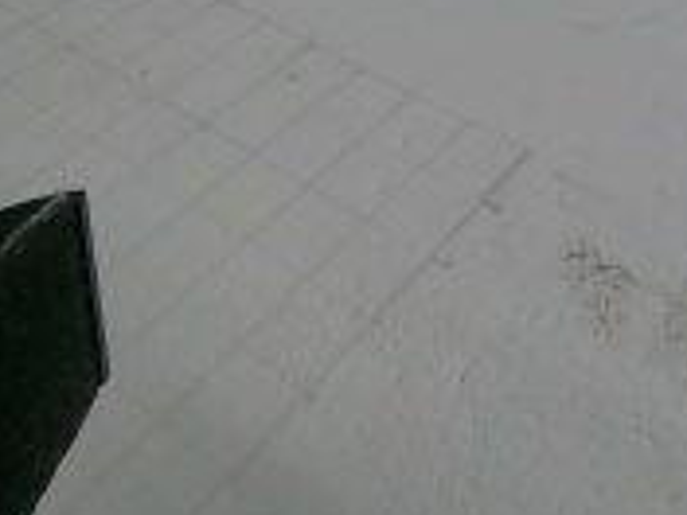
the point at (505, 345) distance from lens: 7.6 inches
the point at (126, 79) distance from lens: 9.9 inches
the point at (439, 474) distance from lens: 6.8 inches
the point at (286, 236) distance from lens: 8.4 inches
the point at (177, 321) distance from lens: 7.8 inches
